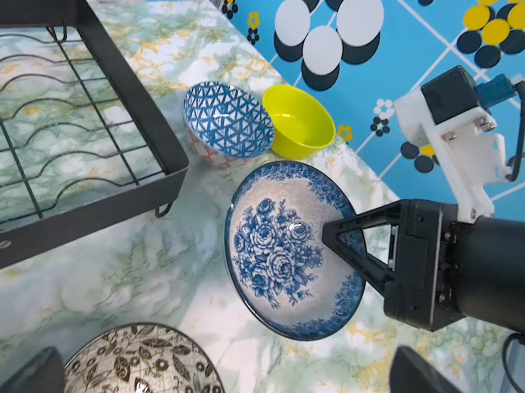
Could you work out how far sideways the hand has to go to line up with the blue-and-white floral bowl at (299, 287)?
Maybe 6.2 centimetres to the right.
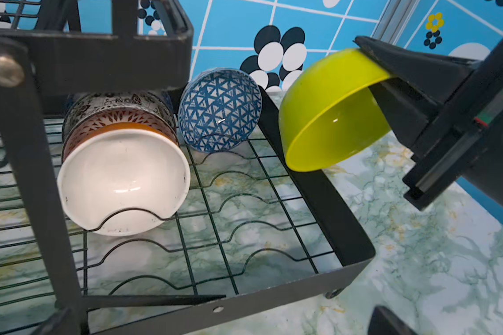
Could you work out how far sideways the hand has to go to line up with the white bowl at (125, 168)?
Maybe 9.7 centimetres to the left.
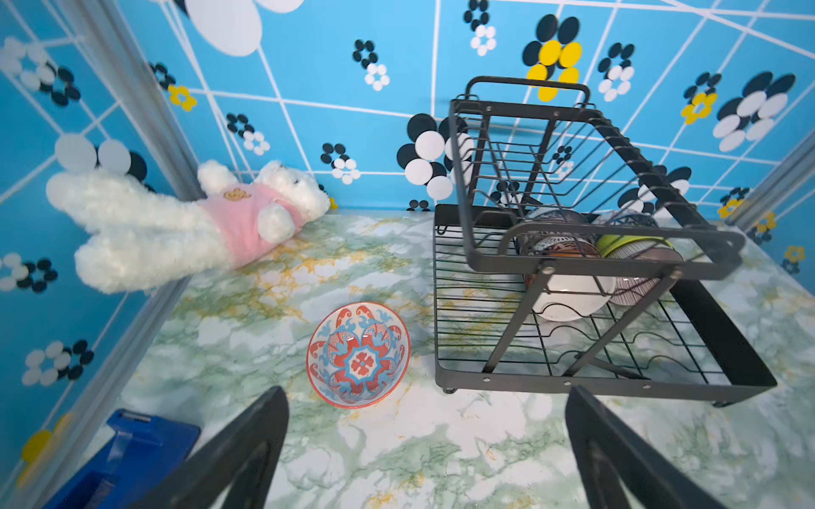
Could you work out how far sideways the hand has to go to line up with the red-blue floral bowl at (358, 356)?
Maybe 8.7 centimetres to the left.
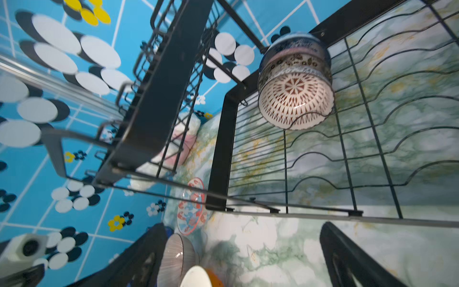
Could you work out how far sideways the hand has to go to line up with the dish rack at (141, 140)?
Maybe 5.0 centimetres to the left.
